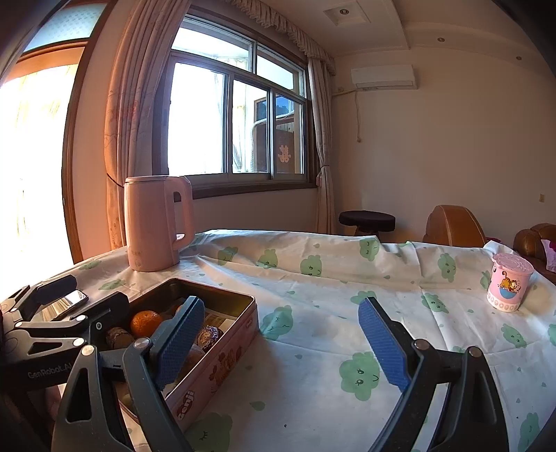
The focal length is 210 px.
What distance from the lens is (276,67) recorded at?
1818 mm

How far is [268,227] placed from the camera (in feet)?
6.129

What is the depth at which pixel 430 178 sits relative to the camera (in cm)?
184.7

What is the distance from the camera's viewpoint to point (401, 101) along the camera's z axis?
70.03 inches

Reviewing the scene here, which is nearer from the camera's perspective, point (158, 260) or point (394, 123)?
point (158, 260)

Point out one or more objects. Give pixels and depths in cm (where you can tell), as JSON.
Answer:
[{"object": "curtained window", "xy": [236, 115]}, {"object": "air conditioner", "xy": [382, 77], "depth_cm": 172.0}]

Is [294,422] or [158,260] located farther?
[158,260]

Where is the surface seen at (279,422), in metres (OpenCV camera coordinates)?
(0.000, 0.153, 0.130)

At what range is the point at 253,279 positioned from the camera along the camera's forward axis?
0.390m

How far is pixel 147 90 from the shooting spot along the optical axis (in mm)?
743

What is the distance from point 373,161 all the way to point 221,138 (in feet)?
5.669

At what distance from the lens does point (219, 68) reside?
1.202 m

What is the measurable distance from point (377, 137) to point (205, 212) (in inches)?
80.94

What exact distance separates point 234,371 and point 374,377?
0.146 meters

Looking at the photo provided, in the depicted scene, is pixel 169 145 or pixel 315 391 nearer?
pixel 315 391

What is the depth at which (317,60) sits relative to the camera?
184.7cm

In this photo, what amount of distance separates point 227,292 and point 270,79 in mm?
2313

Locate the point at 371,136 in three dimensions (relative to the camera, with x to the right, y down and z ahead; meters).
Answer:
(1.077, -1.218, 2.146)
